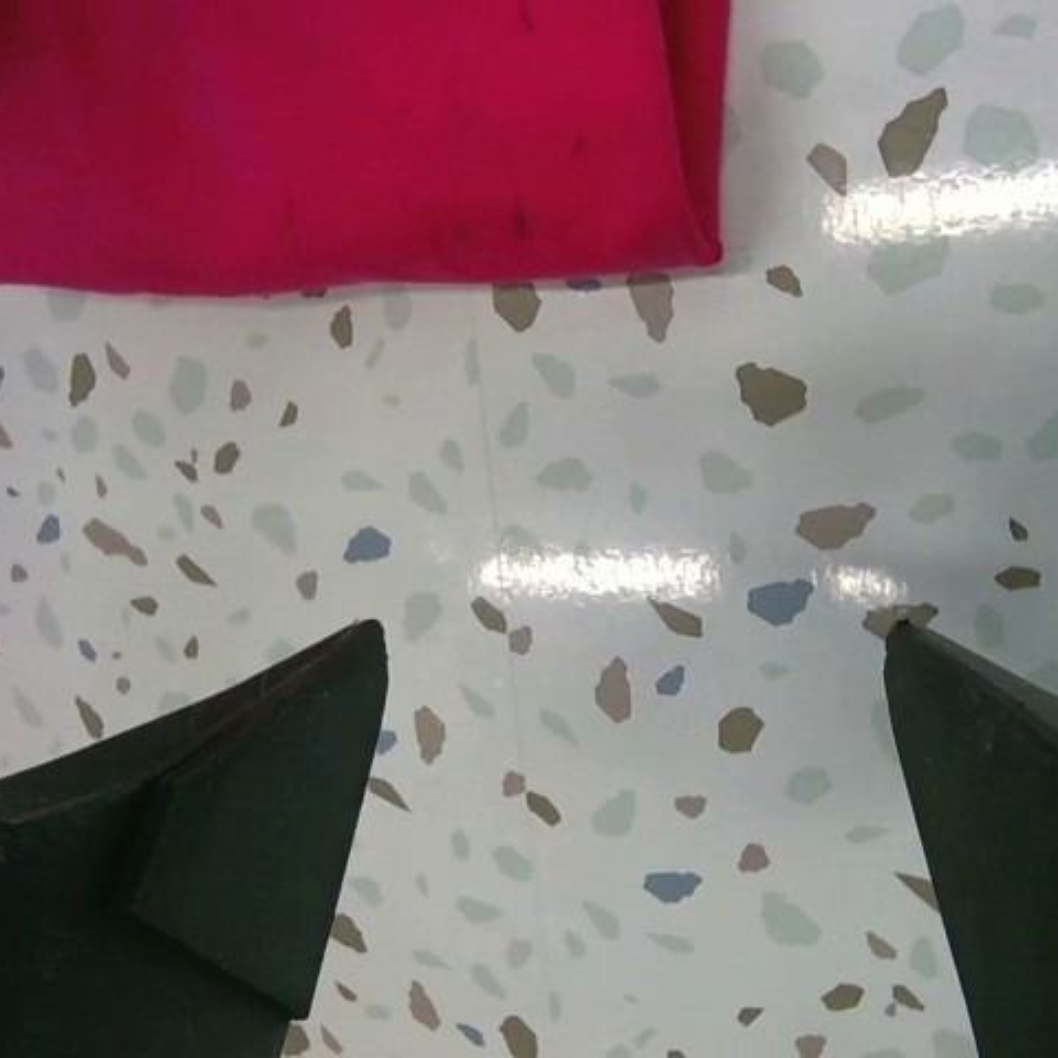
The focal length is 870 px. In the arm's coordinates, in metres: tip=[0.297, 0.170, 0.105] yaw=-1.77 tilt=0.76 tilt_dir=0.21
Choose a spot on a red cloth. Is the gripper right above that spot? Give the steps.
Red cloth: pixel (135, 144)
Where the gripper would land: (761, 543)
Gap right in the image ≈ -0.185 m
Gap up in the image ≈ 0.114 m
Image right, in the arm's axes = (cos(yaw), sin(yaw)) = (cos(-1.77), sin(-1.77)) = (-0.198, -0.980)
Image up, in the arm's axes = (-sin(yaw), cos(yaw)) = (0.980, -0.198)
Move = gap right * image right + gap up * image up = -0.185 * (-0.198, -0.980) + 0.114 * (0.980, -0.198) = (0.148, 0.159) m
New position = tip + move = (0.297, 0.170) + (0.148, 0.159) = (0.445, 0.329) m
Length of the move = sqrt(0.148^2 + 0.159^2) = 0.217 m
Lined up (within 0.02 m)? 0.217 >= 0.02, so no
